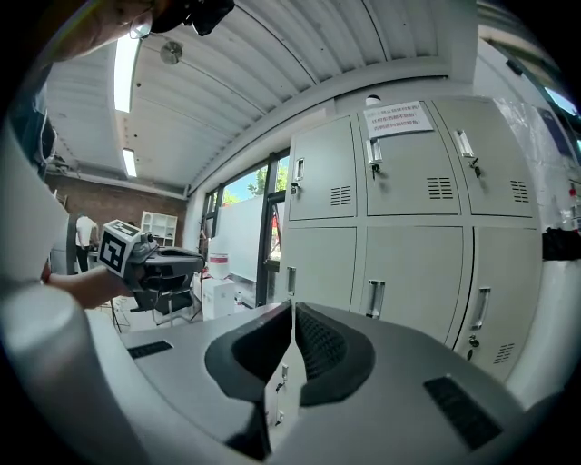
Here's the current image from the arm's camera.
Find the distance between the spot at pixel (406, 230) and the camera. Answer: 12.0 in
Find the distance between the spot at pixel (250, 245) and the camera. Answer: 79.0 in
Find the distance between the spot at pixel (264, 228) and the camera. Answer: 69.0 in
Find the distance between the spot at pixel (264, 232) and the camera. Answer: 69.0 in
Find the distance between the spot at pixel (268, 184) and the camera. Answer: 70.1 in
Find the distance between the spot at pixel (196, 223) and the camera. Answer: 132.6 in
